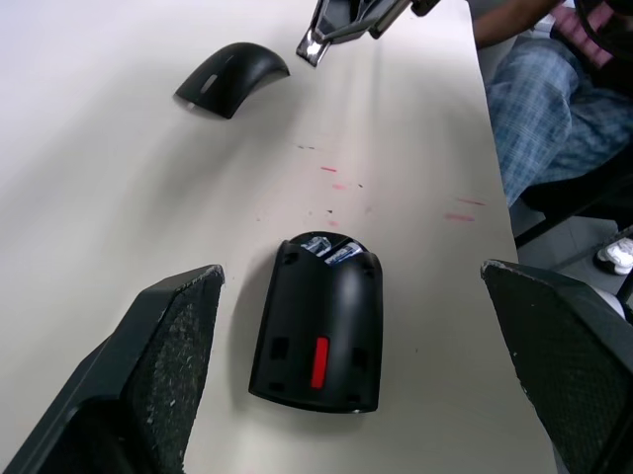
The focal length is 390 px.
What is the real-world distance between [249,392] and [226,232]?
9.9cm

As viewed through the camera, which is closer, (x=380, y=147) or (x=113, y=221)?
(x=113, y=221)

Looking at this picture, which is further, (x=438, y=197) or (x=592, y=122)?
(x=592, y=122)

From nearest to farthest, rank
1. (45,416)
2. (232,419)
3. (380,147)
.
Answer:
(45,416), (232,419), (380,147)

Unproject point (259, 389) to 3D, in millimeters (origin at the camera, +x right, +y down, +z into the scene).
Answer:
(-25, 66, 167)

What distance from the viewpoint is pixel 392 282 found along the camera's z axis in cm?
22.5

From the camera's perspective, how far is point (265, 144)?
29.6 centimetres

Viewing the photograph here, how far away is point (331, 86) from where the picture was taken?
0.363 meters

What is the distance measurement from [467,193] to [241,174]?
164mm

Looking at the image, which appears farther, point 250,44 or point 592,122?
point 592,122

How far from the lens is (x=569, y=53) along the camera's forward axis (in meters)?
0.813

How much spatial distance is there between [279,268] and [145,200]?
109 mm

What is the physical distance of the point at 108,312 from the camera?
0.194m

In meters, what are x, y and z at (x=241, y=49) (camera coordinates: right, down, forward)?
(-0.066, -0.162, 0.336)

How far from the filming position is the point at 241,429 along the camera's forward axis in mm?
168

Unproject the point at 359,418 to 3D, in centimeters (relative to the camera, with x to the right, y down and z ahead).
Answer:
(1.9, 8.3, 17.7)

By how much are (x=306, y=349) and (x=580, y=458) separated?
11.5 cm

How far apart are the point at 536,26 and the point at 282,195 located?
95.0 centimetres

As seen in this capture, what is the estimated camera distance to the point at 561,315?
0.233 ft

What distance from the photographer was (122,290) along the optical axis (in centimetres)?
20.2

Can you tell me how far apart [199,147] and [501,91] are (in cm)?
73.3

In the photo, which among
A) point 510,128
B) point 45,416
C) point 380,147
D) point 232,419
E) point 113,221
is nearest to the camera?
point 45,416

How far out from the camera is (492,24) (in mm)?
925
